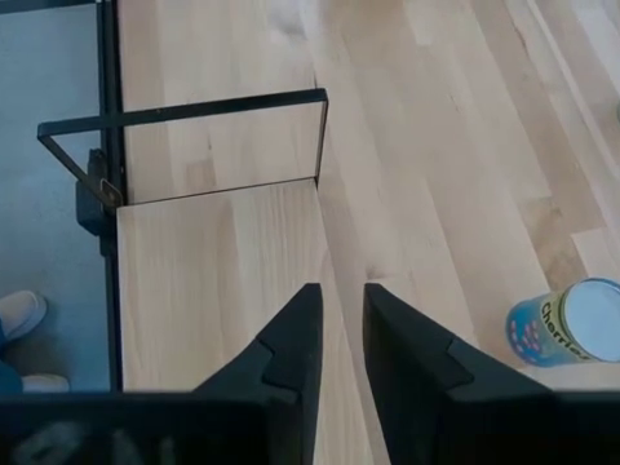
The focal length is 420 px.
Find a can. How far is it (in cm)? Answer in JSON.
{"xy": [581, 324], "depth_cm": 33.2}
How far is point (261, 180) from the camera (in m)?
0.47
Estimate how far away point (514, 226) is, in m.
0.46
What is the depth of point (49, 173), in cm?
134.7
